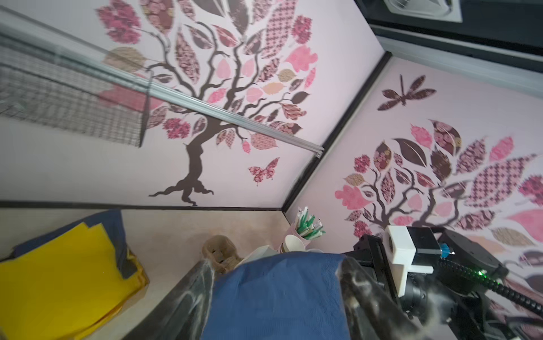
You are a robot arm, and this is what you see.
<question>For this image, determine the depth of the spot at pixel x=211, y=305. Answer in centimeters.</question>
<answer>22.3 centimeters</answer>
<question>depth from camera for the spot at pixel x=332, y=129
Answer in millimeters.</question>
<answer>1030 millimeters</answer>
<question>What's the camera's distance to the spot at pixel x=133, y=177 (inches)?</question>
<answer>26.0 inches</answer>
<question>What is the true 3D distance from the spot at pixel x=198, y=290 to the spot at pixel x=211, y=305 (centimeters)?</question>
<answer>18.3 centimeters</answer>
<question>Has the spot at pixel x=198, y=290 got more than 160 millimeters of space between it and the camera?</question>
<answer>No</answer>
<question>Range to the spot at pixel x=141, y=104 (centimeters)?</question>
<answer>55.3 centimeters</answer>
